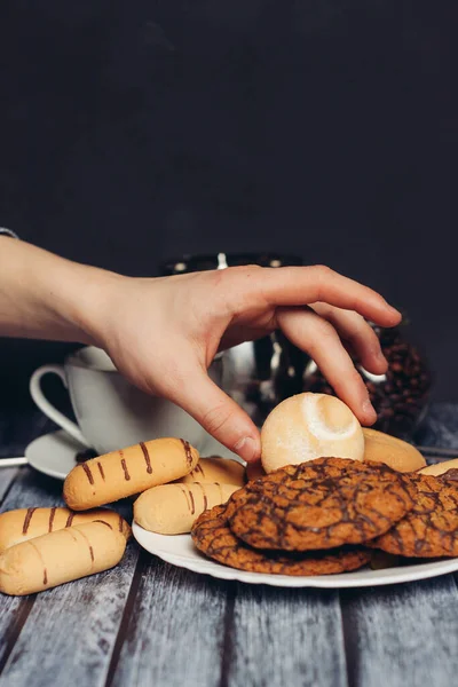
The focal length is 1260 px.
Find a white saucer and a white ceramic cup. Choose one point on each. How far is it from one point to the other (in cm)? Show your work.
White saucer: pixel (66, 450), depth ≈ 79.1 cm
White ceramic cup: pixel (115, 405), depth ≈ 73.6 cm
Gap in the image plane ≈ 4.7 cm
Depth gap = 79.1 - 73.6 = 5.5 cm
Total distance = sqrt(gap in the image plane^2 + depth gap^2) = sqrt(4.7^2 + 5.5^2) = 7.2 cm
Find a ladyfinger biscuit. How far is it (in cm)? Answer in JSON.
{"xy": [128, 472], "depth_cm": 64.6}
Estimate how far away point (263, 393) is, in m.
0.859
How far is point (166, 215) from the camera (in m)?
1.061
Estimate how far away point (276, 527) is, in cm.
58.0
